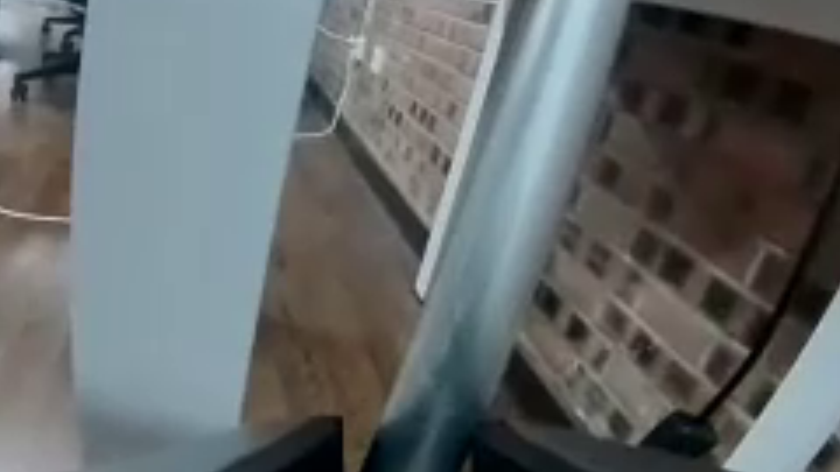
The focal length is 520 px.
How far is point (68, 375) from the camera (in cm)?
65.2
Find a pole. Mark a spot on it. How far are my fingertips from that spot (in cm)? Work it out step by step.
Where the fingertips would meet: at (373, 415), depth ~ 10.7 cm
Pole: at (544, 106), depth ~ 9.2 cm
Forward = object depth - fingertip depth = 9.2 - 10.7 = -1.5 cm
Right of the fingertips ~ 3.2 cm
Down from the fingertips ~ -6.4 cm
Distance = sqrt(forward**2 + right**2 + down**2) = sqrt((-1.5)**2 + 3.2**2 + (-6.4)**2) = 7.3 cm
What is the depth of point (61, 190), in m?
1.111
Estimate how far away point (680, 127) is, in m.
0.641
